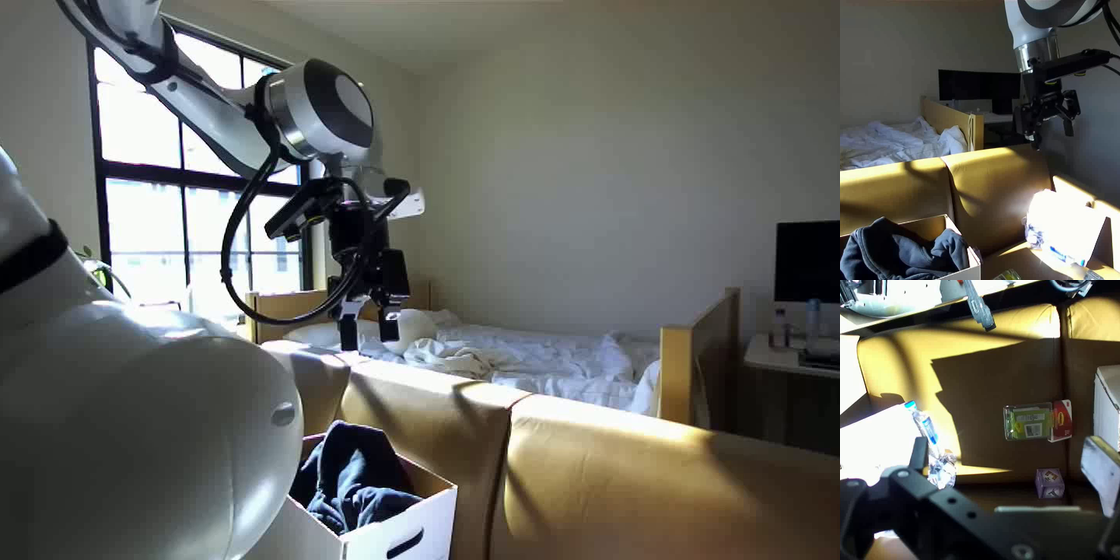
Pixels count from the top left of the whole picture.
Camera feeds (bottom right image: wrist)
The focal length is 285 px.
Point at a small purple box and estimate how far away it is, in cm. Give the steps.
Pixel: (1050, 483)
Opposite edges: (1049, 468), (1050, 498)
Span in pixels = √((1050 - 1049)² + (498 - 468)²) = 30 px
True span ≈ 8.5 cm
Distance = focal length × true span / span in pixels = 285 × 8.5 / 30 = 80.8 cm
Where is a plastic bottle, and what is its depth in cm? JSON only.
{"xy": [927, 427], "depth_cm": 80.6}
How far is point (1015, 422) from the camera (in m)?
0.762
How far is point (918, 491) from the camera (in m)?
0.104
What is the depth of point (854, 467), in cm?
72.8
